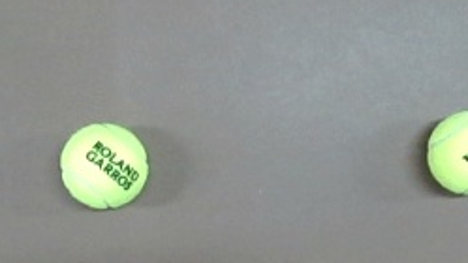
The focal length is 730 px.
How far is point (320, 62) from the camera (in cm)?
61.7
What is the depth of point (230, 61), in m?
0.613
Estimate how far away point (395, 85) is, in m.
0.622
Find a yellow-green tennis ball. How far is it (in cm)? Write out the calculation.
Pixel: (106, 166)
Edge pixels: (61, 166), (147, 166)
Size in pixels = 147 − 61 = 86 px
Physical size ≈ 6.6 cm
Depth = focal length × physical size / size in pixels = 730 × 6.6 / 86 = 56.0 cm
